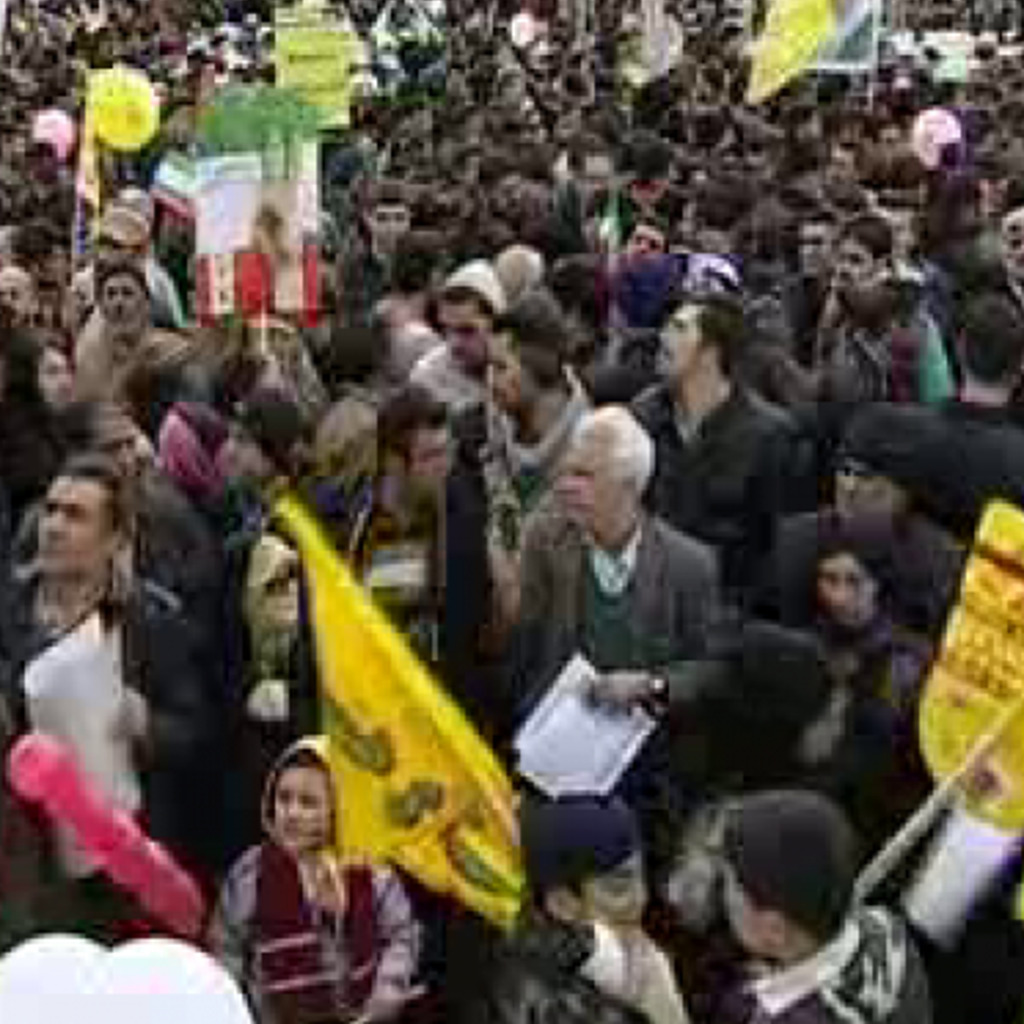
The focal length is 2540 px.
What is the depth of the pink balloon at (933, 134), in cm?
953.1
